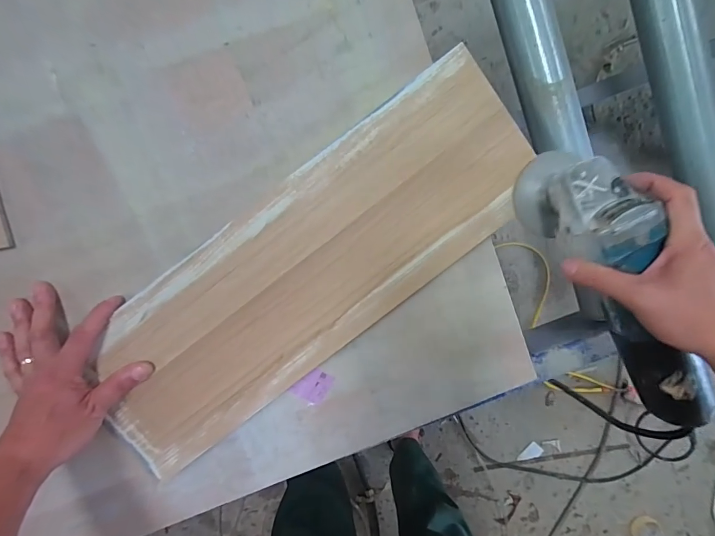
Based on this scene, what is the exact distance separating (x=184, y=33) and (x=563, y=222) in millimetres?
418

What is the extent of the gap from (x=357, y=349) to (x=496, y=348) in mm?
164

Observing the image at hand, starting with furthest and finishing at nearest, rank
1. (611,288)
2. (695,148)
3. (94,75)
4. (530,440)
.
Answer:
(530,440), (695,148), (94,75), (611,288)

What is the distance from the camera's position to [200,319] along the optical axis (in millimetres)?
400

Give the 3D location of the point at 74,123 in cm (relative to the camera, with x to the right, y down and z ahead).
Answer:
(-29.1, -14.9, 38.3)

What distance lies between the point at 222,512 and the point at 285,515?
460 millimetres

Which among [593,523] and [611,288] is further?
[593,523]

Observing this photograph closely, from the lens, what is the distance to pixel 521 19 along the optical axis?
430 mm

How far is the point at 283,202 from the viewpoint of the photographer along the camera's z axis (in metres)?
0.391

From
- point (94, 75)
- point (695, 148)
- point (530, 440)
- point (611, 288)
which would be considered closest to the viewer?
point (611, 288)

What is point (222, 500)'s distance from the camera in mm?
453

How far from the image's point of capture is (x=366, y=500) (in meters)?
1.121

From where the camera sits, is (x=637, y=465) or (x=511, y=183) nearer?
(x=511, y=183)

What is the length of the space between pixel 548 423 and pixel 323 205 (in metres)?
1.077

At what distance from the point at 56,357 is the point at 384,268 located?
13.58 inches

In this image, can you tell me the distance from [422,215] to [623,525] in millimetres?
1390

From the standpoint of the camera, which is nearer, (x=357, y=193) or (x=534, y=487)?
(x=357, y=193)

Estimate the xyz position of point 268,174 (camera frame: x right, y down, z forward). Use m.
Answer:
(-0.094, -0.098, 0.391)

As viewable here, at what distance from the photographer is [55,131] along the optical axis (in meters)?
0.381

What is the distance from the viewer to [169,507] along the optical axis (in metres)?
0.444

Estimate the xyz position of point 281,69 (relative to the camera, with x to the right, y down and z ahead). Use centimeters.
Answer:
(-8.0, -20.7, 38.7)

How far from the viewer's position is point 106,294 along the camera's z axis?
1.320 ft

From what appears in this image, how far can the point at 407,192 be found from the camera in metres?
0.395
